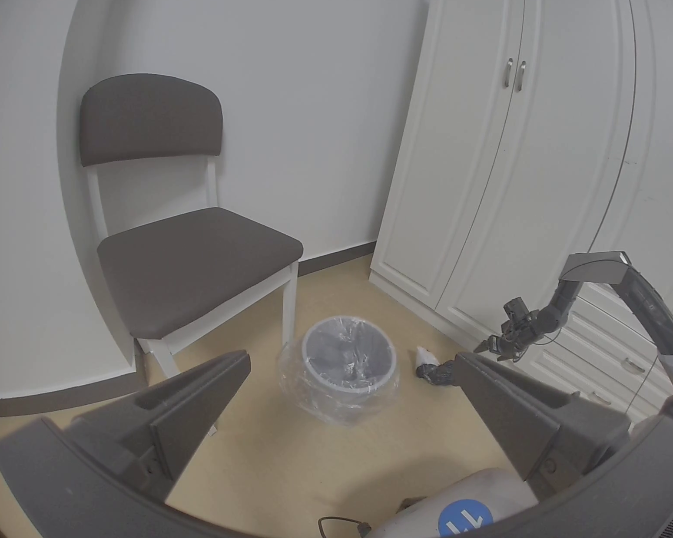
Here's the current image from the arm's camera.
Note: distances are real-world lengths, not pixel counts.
Find the distance between the spot at (453, 407) and the spot at (199, 401). Reply in plain English. From the spot at (453, 407) to the spot at (199, 401) it is 86 centimetres.
Camera-to-spot at (512, 271) range? Reply in plain English. The estimated depth of the spot at (512, 271) from the camera is 66 centimetres.
I need to know which is nearer the camera, the spot at (191, 329) or the spot at (290, 189). Reply in plain English. In this photo, of the spot at (191, 329) and the spot at (290, 189), the one closer to the camera is the spot at (191, 329).
What depth does the camera see the spot at (199, 401) at? Reply in plain English. The spot at (199, 401) lies at roughly 6 centimetres from the camera.
Checking: how far is the spot at (453, 407) from my camera right now? Reply in plain English. Along the camera's viewing axis, the spot at (453, 407) is 65 centimetres out.
The spot at (512, 271) from the spot at (269, 52), distance? Reply in plain English. The 3D distance between the spot at (512, 271) and the spot at (269, 52) comes to 111 centimetres.
